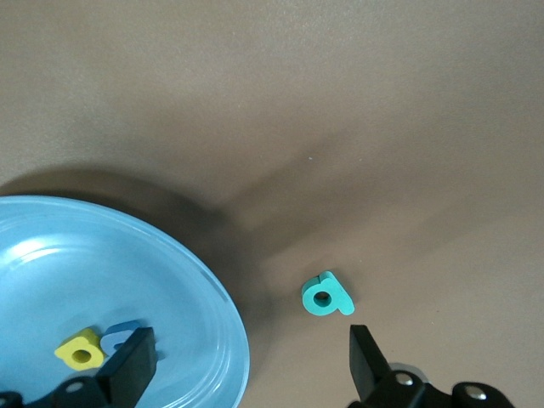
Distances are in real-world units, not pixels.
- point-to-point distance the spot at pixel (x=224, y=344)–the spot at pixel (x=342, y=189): 11.8 cm
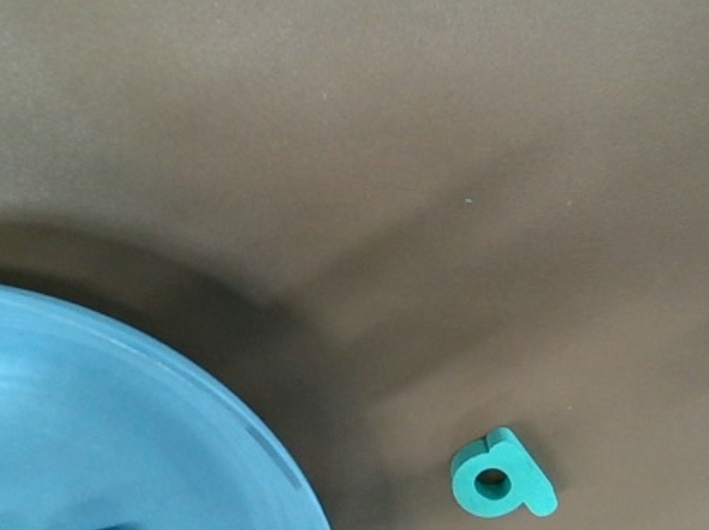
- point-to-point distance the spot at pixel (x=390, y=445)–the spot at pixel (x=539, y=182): 8.7 cm
